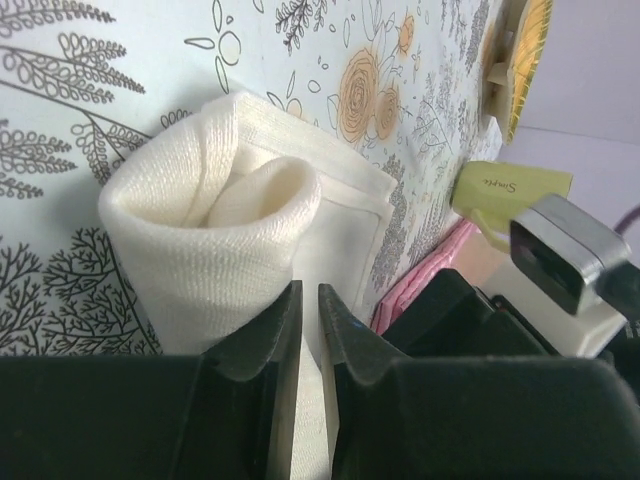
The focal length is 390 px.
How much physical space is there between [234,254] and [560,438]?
0.237ft

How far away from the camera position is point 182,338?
101mm

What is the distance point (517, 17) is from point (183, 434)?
53.5 cm

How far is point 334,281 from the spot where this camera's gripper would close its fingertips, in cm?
6.3

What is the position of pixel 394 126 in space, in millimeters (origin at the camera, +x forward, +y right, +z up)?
(222, 47, 66)

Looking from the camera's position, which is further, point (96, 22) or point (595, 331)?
point (595, 331)

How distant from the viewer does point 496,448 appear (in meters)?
0.03

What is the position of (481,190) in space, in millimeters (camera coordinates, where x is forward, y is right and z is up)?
(438, 190, 60)

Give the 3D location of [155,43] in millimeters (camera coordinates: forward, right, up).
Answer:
(82, -33, 42)

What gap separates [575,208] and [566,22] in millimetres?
564

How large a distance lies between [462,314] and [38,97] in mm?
195

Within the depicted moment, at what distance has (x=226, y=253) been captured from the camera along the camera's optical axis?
0.09 meters

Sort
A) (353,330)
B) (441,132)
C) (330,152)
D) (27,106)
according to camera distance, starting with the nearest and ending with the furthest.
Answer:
(27,106)
(353,330)
(330,152)
(441,132)

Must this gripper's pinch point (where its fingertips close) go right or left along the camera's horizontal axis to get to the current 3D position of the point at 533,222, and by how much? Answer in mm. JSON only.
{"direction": "right", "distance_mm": 96}

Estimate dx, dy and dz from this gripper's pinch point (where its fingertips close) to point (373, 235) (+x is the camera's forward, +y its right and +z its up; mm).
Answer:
(91, 39, 23)

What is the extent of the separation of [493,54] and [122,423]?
1.640ft

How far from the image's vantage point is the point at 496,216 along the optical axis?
434 millimetres

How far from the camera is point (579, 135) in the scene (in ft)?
2.70

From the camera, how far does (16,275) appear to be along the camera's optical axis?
0.07 m

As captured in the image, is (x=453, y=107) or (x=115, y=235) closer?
(x=115, y=235)

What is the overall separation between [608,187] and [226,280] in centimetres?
94.2

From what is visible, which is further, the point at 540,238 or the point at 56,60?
the point at 540,238

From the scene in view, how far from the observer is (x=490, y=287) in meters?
0.21

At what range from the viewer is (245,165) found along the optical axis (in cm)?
11.5

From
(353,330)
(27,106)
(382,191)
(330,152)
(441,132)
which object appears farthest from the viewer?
(441,132)

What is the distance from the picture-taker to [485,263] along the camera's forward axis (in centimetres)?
58.5

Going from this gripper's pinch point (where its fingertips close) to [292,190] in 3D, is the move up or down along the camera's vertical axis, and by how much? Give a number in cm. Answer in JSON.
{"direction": "up", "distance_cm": 3.3}
